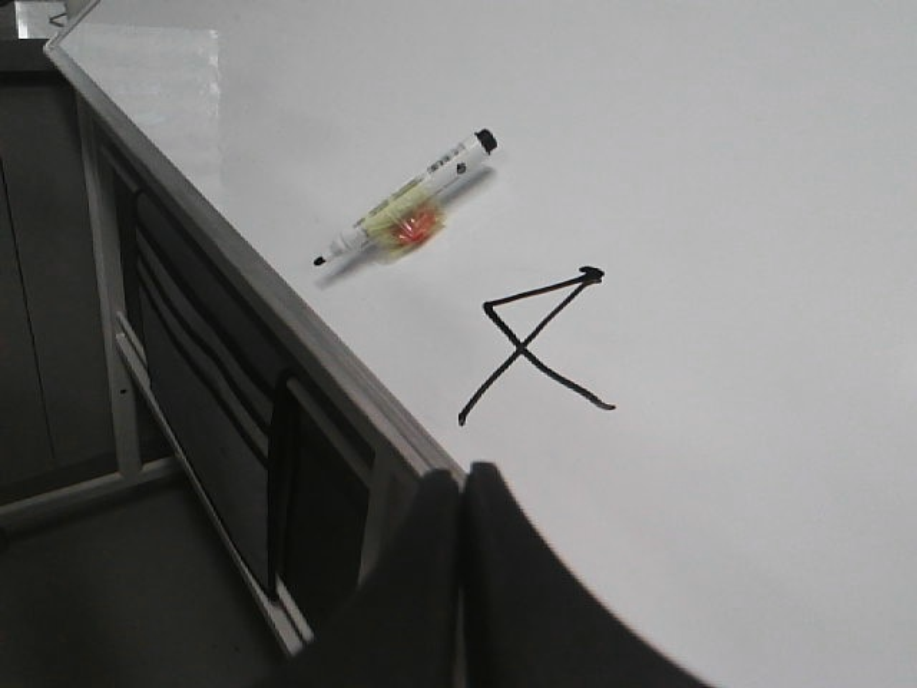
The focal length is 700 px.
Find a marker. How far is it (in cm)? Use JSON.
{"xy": [406, 218], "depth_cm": 41.3}
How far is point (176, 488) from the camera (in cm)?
135.9
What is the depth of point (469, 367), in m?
0.365
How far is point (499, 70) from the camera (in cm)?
46.4
